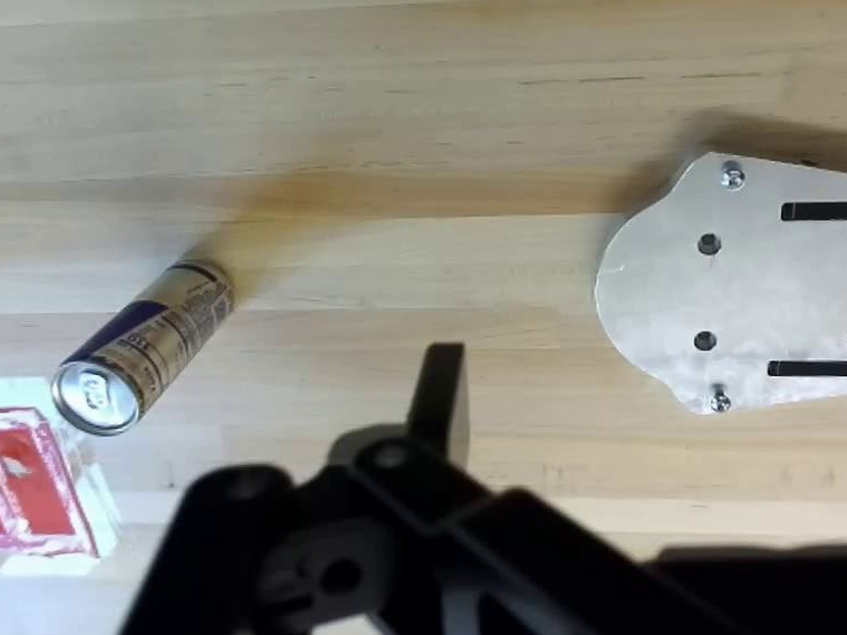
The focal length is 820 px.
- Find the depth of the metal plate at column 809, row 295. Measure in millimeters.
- 522 millimeters
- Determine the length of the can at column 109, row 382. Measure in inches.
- 5.5 inches
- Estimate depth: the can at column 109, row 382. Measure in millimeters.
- 455 millimeters
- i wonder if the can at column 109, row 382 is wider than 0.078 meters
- No
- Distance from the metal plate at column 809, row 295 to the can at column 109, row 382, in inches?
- 16.5 inches
